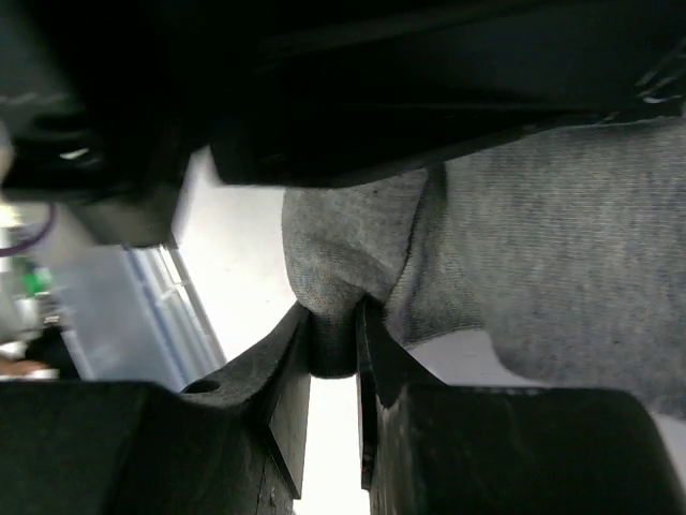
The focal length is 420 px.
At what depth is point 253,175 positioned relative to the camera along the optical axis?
0.062 metres

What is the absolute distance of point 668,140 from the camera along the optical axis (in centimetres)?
8.6

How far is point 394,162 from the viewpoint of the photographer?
0.064m

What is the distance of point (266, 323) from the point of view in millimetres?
229

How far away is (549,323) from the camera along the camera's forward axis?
0.114 meters

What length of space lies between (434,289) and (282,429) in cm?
7.8

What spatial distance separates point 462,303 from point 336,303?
1.60 inches

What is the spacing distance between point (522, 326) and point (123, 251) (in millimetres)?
333

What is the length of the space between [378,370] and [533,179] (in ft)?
0.207

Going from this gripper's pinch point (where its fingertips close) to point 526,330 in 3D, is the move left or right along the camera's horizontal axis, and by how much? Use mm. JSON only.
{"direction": "right", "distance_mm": 55}

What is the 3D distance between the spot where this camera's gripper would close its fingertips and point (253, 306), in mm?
98

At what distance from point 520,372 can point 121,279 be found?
0.368 meters

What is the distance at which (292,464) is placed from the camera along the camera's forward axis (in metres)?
0.085

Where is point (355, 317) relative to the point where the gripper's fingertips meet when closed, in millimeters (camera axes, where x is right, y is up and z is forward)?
(6, -1, -17)

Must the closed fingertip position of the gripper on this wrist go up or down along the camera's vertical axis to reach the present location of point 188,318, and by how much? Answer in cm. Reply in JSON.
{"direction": "down", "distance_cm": 2.7}

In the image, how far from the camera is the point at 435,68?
0.203 ft

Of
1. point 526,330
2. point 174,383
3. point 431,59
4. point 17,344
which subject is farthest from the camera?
point 17,344

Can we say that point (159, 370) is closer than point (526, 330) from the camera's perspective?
No

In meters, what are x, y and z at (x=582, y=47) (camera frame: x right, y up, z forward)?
(0.035, 0.031, 0.062)

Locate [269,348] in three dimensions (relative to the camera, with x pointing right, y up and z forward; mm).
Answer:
(-19, -21, 96)

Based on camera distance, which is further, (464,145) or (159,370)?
(159,370)

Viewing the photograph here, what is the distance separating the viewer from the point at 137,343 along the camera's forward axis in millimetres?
405

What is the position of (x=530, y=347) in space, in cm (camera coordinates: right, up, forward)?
(5.0, -2.6, 11.9)

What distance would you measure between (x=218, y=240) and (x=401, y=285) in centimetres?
14.0

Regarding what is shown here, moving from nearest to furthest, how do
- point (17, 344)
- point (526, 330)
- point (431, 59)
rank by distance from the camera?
point (431, 59) → point (526, 330) → point (17, 344)

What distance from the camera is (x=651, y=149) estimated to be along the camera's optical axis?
8.8 centimetres

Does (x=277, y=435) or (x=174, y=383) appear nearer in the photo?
(x=277, y=435)
